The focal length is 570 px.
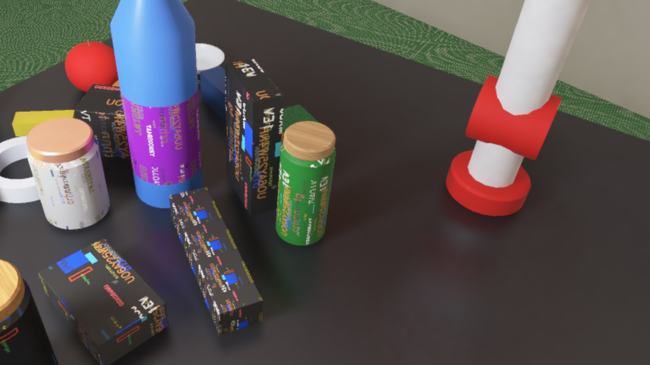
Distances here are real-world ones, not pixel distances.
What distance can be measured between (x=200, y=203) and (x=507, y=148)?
0.390 metres

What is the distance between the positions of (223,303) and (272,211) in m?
0.189

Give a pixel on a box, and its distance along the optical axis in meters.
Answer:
(216, 261), 0.620 meters

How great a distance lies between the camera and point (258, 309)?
0.596 metres

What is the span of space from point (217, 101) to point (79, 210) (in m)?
0.296

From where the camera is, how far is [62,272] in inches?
22.98

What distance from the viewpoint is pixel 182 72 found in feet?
2.021

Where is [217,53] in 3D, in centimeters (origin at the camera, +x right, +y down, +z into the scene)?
(-19.2, -23.0, 100.9)

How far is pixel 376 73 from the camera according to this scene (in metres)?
1.042

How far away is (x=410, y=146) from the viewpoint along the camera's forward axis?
2.897 feet

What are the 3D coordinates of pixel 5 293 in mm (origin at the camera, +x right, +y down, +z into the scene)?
(-248, 86, 431)

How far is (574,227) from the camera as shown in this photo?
780 mm

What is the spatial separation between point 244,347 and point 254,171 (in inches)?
8.23

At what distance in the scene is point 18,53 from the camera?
2.460 meters

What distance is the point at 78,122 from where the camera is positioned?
0.650 meters
